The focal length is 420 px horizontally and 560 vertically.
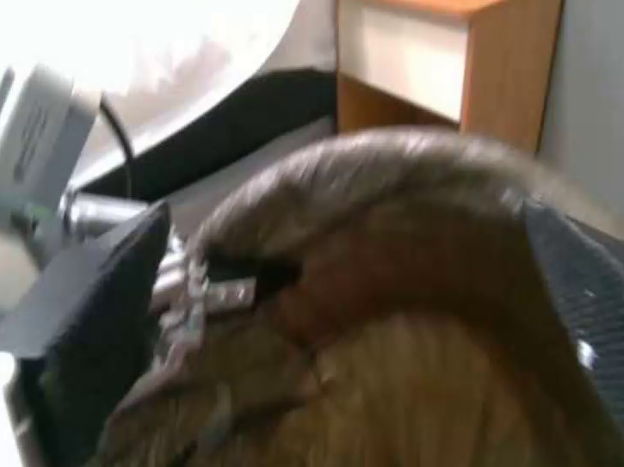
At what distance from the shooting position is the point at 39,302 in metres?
0.08

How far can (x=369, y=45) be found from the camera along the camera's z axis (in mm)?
1004

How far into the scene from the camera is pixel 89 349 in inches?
3.31

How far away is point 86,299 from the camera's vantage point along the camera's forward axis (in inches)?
3.26

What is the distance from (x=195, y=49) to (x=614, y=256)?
82.6cm

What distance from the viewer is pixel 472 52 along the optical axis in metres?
0.78

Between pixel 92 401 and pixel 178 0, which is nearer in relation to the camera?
pixel 92 401

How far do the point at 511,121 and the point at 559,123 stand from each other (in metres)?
0.20

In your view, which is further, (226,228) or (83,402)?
(226,228)

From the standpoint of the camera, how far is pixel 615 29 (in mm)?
866

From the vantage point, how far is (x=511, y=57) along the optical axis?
0.85 m

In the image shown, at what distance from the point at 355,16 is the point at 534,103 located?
1.485 feet

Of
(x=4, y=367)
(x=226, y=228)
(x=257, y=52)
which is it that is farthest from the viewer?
(x=257, y=52)

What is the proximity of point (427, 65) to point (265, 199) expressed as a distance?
0.77m

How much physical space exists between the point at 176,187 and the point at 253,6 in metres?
0.34

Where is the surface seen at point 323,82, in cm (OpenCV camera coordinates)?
(3.0, -30.1, 109.4)

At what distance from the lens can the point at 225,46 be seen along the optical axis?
2.746 feet

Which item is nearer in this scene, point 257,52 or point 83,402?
point 83,402

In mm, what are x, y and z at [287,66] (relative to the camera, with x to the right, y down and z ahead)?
(-61, -306, 1007)

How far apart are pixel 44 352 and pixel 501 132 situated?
3.232 feet

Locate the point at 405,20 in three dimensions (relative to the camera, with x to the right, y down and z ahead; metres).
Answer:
(0.202, -0.345, 0.886)

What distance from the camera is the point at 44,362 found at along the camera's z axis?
0.07 meters

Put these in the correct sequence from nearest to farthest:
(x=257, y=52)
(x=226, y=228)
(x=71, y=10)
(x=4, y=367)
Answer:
(x=4, y=367)
(x=226, y=228)
(x=71, y=10)
(x=257, y=52)
